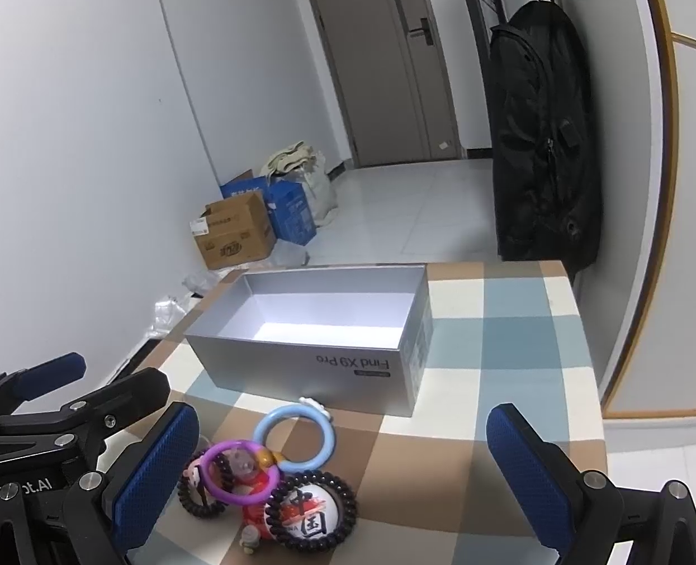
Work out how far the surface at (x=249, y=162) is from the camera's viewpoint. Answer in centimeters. Approximately 161.6 centimeters.
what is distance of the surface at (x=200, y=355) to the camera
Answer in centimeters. Maybe 26.8 centimeters.
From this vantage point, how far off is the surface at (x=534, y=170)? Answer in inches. Roughly 16.2 inches from the viewpoint.
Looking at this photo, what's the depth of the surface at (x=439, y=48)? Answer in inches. Depth: 75.6 inches.
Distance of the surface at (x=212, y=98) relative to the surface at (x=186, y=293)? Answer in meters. About 0.893 meters apart.
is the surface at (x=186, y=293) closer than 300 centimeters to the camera Yes
